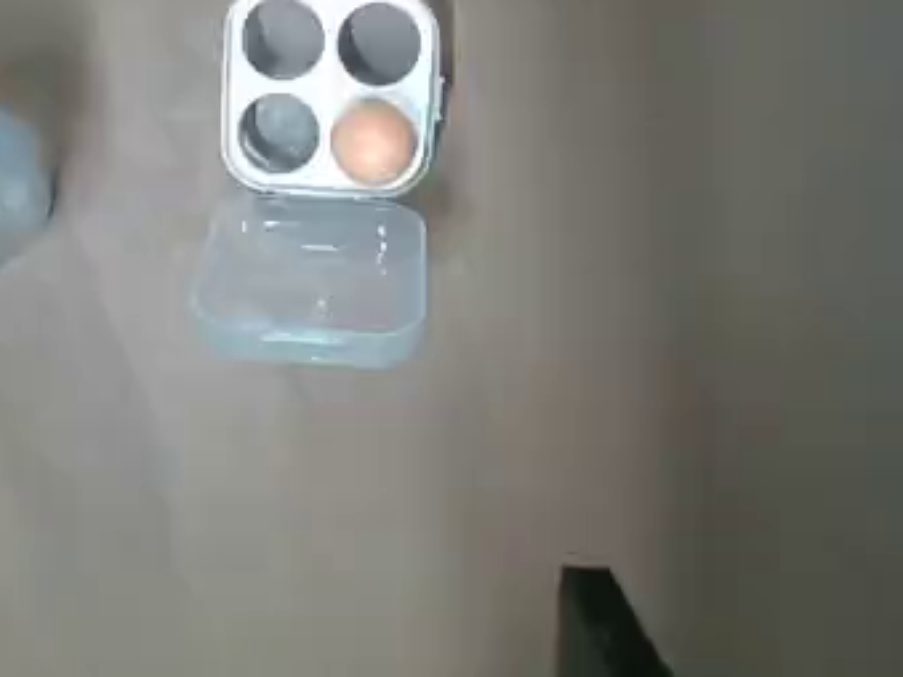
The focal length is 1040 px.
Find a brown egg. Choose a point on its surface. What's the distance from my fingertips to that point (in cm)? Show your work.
Where the fingertips would meet: at (261, 582), depth ≈ 15.6 cm
Brown egg: at (374, 139), depth ≈ 49.6 cm
Ahead = object depth - fingertip depth = 49.6 - 15.6 = 34.0 cm
Right of the fingertips ≈ 3.6 cm
Down from the fingertips ≈ -10.2 cm
Distance = sqrt(ahead^2 + right^2 + down^2) = sqrt(34.0^2 + 3.6^2 + (-10.2)^2) = 35.7 cm
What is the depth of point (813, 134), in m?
0.527
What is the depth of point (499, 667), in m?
0.616
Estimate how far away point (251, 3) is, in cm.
50.2
